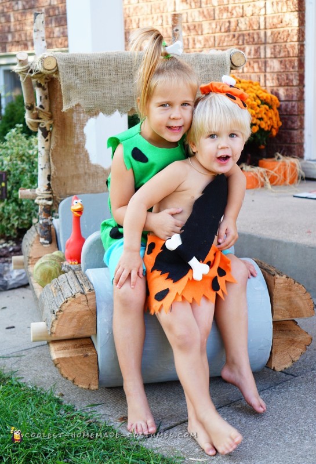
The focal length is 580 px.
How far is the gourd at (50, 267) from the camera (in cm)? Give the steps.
Opposite edges: (33, 279), (64, 256)
Real size ≈ 22.6 cm
Size in pixels = √((64 − 33)² + (279 − 256)²) = 39 px
Depth = focal length × real size / size in pixels = 580 × 22.6 / 39 = 336.1 cm
